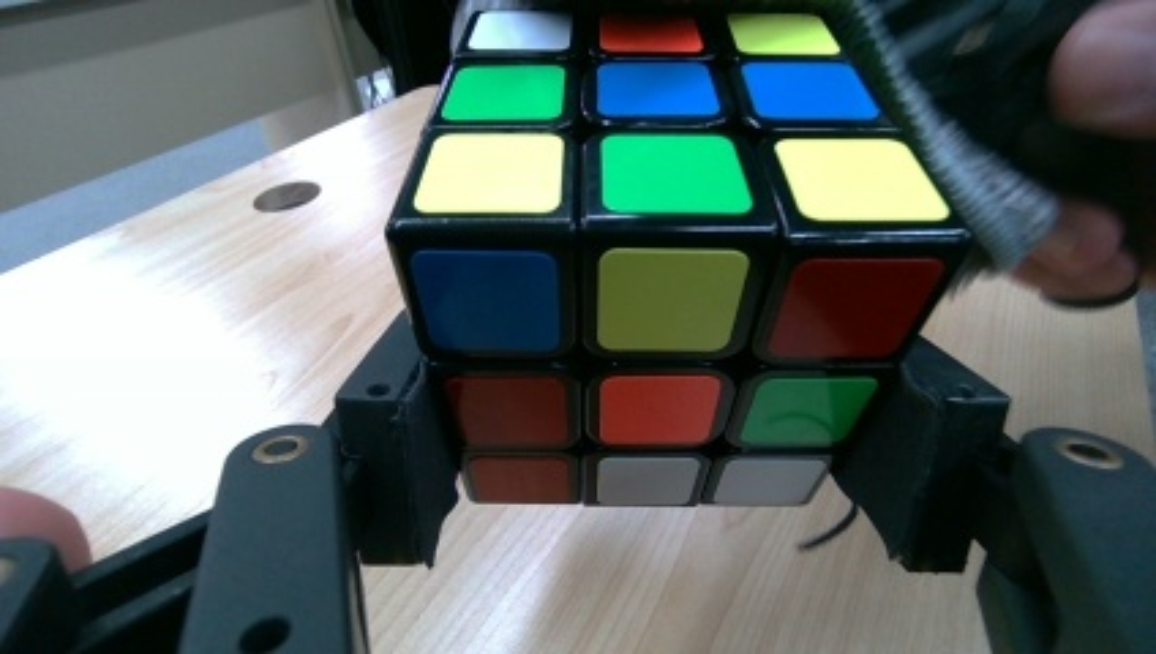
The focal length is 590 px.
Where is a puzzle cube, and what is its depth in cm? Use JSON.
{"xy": [674, 257], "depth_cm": 6.7}
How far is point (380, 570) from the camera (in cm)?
20.6
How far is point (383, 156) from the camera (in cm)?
49.4
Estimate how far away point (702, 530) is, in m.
0.21
